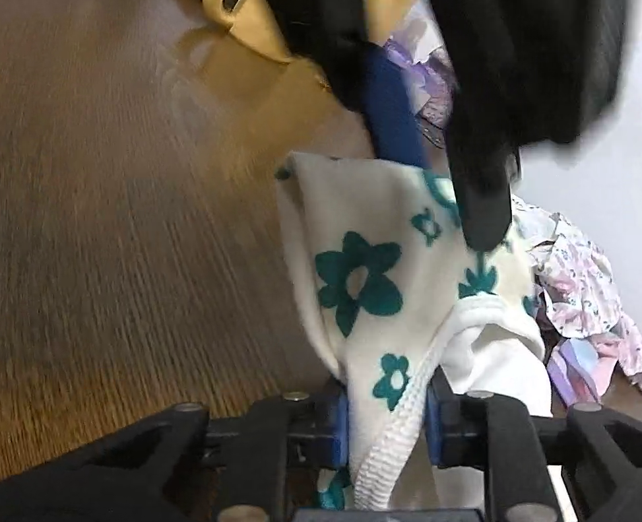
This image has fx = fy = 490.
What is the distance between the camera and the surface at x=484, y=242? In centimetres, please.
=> Looks like 14.3 cm.
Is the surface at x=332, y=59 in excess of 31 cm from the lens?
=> Nope
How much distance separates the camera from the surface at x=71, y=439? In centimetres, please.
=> Maybe 11.9 cm.
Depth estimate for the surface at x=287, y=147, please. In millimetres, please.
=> Maybe 360 mm.
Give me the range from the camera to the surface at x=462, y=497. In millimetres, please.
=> About 117 mm from the camera.
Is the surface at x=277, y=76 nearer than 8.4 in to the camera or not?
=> Nope
